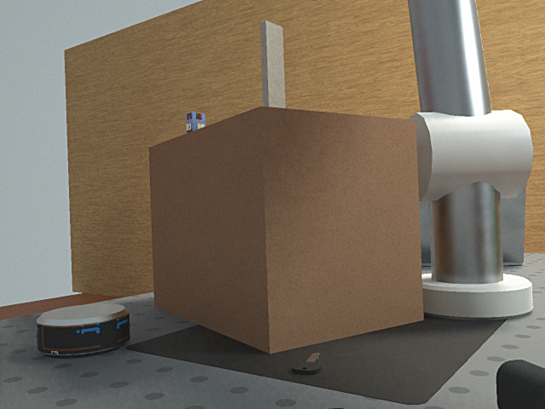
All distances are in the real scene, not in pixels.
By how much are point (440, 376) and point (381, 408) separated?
0.08m

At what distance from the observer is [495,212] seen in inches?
22.76

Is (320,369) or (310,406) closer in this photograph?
(310,406)

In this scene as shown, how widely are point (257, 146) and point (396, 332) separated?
232mm

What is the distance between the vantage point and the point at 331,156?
0.49 metres

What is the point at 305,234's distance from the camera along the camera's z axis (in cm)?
47.3

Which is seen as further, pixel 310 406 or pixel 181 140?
pixel 181 140

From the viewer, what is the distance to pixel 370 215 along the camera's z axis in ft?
1.70

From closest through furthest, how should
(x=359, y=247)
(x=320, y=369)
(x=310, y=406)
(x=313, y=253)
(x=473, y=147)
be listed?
(x=310, y=406), (x=320, y=369), (x=313, y=253), (x=359, y=247), (x=473, y=147)

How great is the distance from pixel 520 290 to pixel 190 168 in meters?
0.39

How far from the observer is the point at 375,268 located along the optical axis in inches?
20.47

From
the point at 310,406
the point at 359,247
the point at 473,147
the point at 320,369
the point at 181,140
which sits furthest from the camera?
the point at 181,140

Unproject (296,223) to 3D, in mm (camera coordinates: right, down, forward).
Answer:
(22, 18, 469)

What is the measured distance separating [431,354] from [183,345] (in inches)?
8.98

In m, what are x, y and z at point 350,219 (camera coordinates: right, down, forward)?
(0.077, 0.015, 0.504)

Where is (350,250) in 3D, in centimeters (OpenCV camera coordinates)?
(7.7, 4.6, 50.3)

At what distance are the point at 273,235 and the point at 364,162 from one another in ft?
0.43

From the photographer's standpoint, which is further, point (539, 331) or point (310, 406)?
point (539, 331)

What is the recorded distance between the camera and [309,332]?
47.3 centimetres

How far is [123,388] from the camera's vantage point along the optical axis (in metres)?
0.37

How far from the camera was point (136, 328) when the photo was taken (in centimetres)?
57.1

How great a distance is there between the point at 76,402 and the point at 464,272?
42.2 centimetres

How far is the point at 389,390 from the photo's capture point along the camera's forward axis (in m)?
0.35
